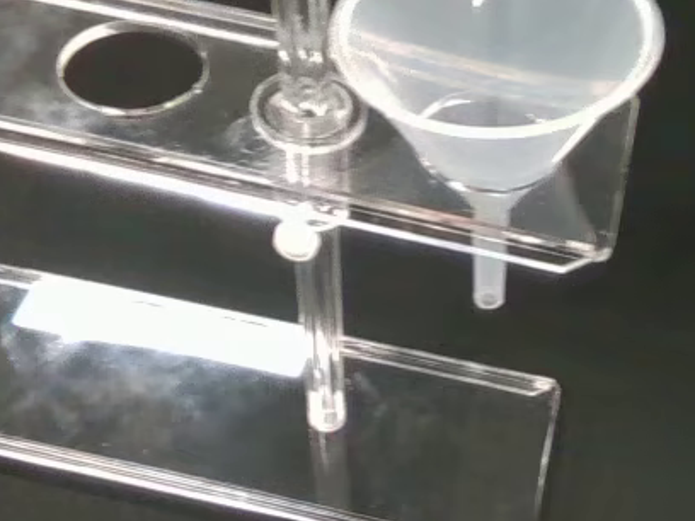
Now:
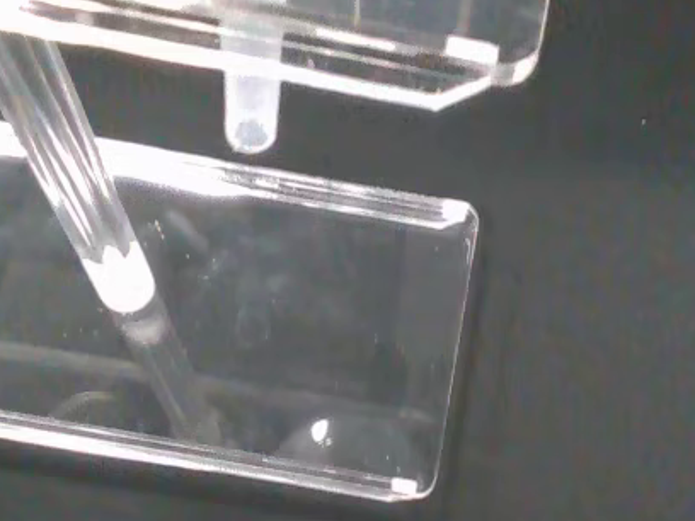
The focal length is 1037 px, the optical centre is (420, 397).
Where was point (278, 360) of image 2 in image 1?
[422, 469]
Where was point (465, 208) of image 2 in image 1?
[552, 382]
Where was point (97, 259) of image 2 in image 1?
[320, 390]
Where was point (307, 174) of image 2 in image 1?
[445, 356]
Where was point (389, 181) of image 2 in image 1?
[499, 364]
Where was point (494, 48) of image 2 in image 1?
[592, 242]
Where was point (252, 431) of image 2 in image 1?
[404, 512]
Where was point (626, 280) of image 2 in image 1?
[660, 435]
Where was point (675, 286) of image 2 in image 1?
[694, 442]
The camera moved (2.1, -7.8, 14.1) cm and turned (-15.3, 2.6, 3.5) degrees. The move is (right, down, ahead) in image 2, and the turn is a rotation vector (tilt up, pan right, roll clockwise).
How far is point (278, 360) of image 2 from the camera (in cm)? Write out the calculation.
Same point in image 1: (422, 469)
Lens distortion: small
Corrected for the turn = (422, 469) rotated by (15.3, -2.6, -3.5) degrees = (370, 191)
Disparity in y = 191 − 360 = -169 px
Pixels from centre = 191 − 397 = -206 px
Depth = (focal length × move down − pixels from centre × move ahead) / disparity = (1037 × (-7.8) − (-206) × 14.1) / (-169) = (-8088.6 − (-2904.6)) / (-169) = -5184 / (-169) = 30.7 cm
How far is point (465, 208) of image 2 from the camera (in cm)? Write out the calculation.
Same point in image 1: (552, 382)
Lens distortion: small
Corrected for the turn = (552, 382) rotated by (15.3, -2.6, -3.5) degrees = (499, 91)
Disparity in y = 91 − 208 = -117 px
Pixels from centre = 91 − 397 = -306 px
Depth = (focal length × move down − pixels from centre × move ahead) / disparity = (1037 × (-7.8) − (-306) × 14.1) / (-117) = (-8088.6 − (-4314.6)) / (-117) = -3774 / (-117) = 32.3 cm
